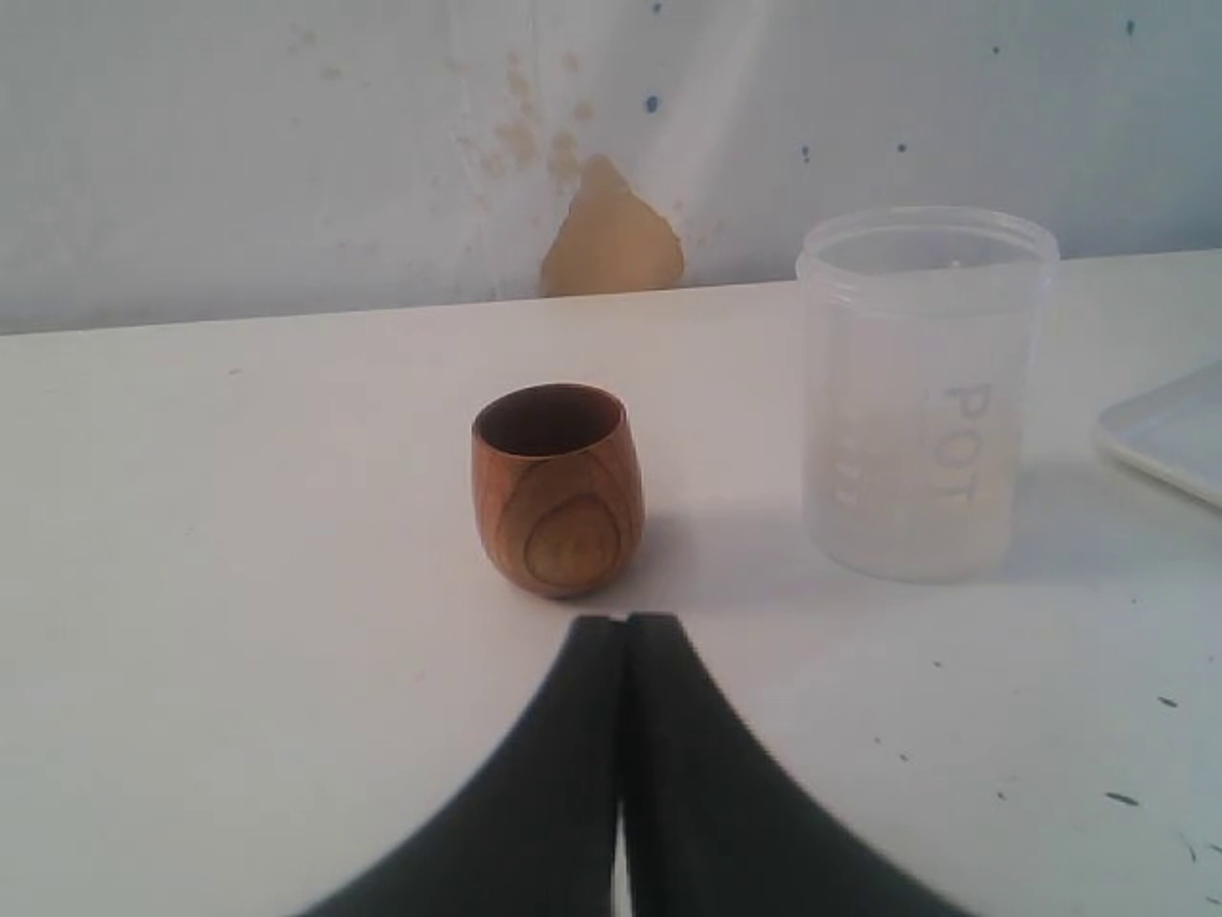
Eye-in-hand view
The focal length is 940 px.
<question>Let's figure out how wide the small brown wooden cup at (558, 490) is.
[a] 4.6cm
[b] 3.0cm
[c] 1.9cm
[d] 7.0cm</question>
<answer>[d] 7.0cm</answer>
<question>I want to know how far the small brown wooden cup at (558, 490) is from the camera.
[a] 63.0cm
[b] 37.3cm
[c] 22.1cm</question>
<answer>[b] 37.3cm</answer>
